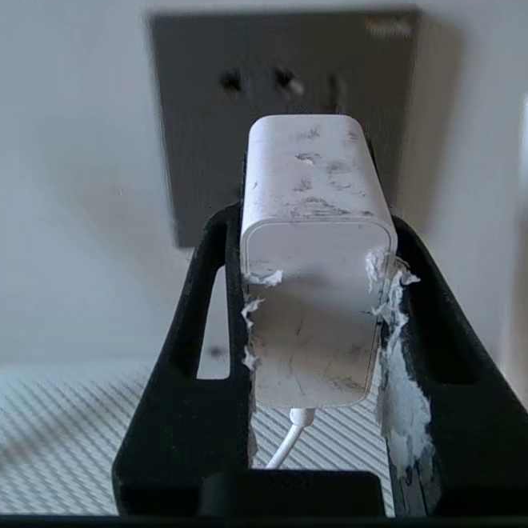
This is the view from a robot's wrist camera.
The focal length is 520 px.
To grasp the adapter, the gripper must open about 2.8 cm.
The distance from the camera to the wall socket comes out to 19.3 cm.
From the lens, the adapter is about 9.6 cm away.
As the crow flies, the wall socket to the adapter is 10.7 cm.
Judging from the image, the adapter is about 6.8 cm long.
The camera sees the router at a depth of 23.7 cm.
